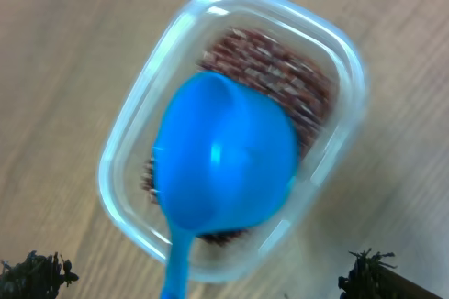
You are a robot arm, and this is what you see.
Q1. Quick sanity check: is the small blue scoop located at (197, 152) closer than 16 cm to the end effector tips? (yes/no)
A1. yes

